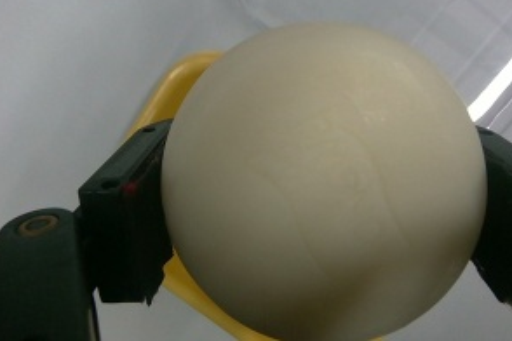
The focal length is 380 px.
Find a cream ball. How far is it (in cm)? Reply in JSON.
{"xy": [324, 180], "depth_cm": 6.8}
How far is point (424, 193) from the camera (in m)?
0.070
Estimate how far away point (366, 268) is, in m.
0.070
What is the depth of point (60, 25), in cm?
18.4
